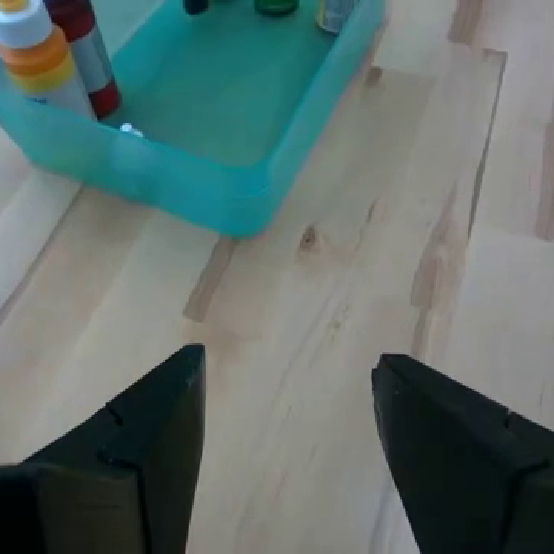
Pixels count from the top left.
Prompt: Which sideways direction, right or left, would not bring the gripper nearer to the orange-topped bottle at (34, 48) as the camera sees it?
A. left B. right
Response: B. right

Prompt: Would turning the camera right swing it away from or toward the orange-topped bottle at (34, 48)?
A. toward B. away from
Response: B. away from

